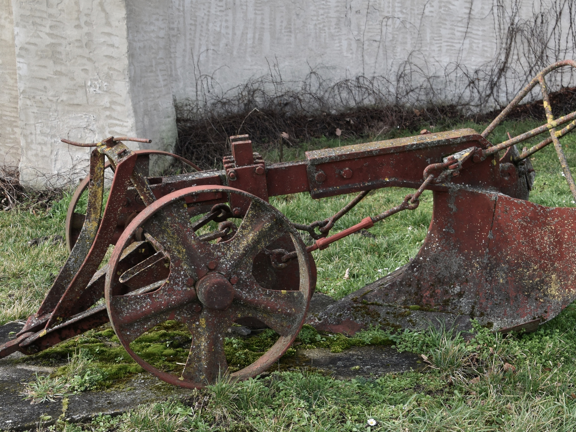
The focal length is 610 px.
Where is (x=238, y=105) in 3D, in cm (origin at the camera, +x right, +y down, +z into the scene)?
(-58, -130, 726)

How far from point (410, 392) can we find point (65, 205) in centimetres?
382

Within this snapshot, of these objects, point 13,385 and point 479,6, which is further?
point 479,6

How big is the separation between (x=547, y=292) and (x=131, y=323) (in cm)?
205

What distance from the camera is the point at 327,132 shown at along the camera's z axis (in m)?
7.39

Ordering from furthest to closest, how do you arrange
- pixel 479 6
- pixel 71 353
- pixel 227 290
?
pixel 479 6 > pixel 71 353 > pixel 227 290

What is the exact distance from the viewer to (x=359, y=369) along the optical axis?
2998 mm

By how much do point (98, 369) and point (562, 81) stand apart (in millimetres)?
7092

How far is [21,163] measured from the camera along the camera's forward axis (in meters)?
5.89

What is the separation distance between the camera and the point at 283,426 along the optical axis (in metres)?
2.54

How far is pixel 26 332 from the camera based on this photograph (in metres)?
3.06

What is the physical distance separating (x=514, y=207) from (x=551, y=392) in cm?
92

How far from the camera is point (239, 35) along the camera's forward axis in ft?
23.5

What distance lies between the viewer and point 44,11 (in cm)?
544

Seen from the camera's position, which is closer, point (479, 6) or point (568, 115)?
point (568, 115)

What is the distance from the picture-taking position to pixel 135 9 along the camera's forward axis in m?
5.67

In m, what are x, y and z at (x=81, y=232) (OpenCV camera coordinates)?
(-1.02, 0.08, 3.11)

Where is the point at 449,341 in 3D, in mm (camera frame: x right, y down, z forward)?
(801, 622, 3009)

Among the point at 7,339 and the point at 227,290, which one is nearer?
the point at 227,290

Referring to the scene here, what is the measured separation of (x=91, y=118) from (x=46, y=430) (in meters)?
3.67

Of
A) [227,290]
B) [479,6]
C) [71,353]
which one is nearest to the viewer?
[227,290]

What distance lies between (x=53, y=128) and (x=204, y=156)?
1.58 meters

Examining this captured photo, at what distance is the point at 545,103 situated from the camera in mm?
3206
